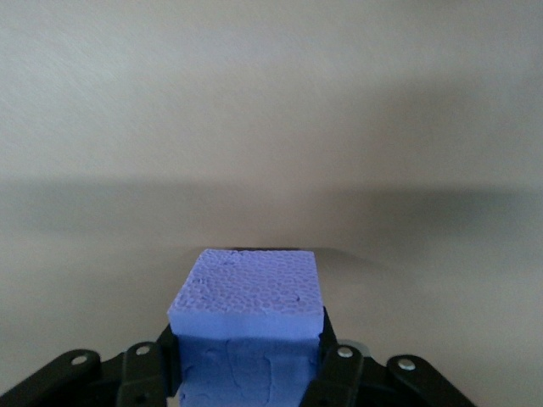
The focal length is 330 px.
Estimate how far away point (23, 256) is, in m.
0.19
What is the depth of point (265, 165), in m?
0.18
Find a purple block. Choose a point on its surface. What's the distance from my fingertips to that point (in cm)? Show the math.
Where the fingertips would meet: at (253, 331), depth ≈ 16.4 cm
Purple block: at (246, 314), depth ≈ 11.7 cm
Ahead = object depth - fingertip depth = 11.7 - 16.4 = -4.7 cm
Right of the fingertips ≈ 0.0 cm
Down from the fingertips ≈ -2.4 cm
Total distance = √(ahead² + right² + down²) = √((-4.7)² + 0.0² + (-2.4)²) = 5.3 cm
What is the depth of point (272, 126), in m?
0.18
